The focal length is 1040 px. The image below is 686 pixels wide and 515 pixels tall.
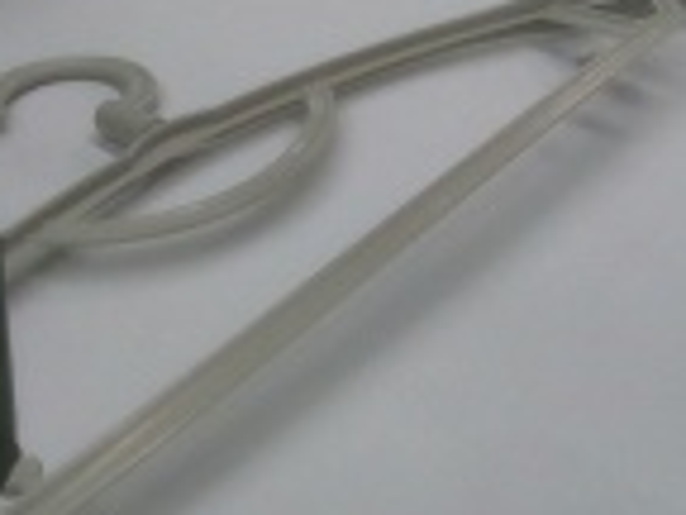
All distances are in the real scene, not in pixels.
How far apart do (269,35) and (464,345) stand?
183 mm

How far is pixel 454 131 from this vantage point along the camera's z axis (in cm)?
35.2

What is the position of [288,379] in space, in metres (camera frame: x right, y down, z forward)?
(-0.014, 0.030, 0.263)

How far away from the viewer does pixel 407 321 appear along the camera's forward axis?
0.918ft

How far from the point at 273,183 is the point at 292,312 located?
59 mm

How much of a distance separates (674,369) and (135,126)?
0.185 metres

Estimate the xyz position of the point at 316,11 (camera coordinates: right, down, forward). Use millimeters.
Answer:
(-11, -101, 423)

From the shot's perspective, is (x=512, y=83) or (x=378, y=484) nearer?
(x=378, y=484)

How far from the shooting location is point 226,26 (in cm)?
41.2

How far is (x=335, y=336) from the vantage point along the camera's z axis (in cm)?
27.5

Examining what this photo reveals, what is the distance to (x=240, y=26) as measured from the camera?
41.2 centimetres

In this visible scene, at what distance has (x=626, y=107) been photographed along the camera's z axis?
36.5 centimetres

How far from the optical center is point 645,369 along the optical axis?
0.267 m

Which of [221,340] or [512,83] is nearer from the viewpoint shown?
[221,340]

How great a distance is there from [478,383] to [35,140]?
0.581 feet

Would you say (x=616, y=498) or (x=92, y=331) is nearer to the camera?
(x=616, y=498)

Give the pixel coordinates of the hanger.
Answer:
(331,216)

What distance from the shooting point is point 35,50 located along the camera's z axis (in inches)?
15.60
